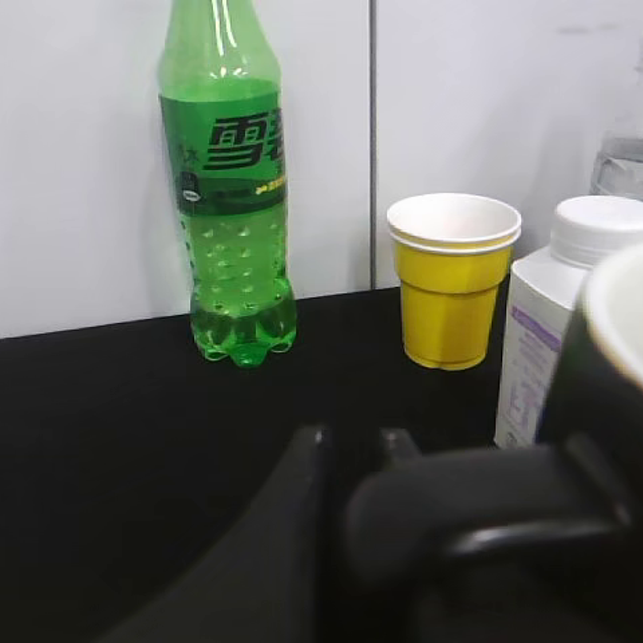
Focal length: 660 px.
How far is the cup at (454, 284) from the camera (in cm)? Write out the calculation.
Actual size ≈ 10.1 cm
Edges: (454, 194), (454, 370)
Size in pixels = 370 - 194 = 176 px
Depth = focal length * actual size / size in pixels = 660 * 10.1 / 176 = 37.9 cm
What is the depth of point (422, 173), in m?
0.426
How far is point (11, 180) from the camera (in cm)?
36.6
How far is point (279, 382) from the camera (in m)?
0.358
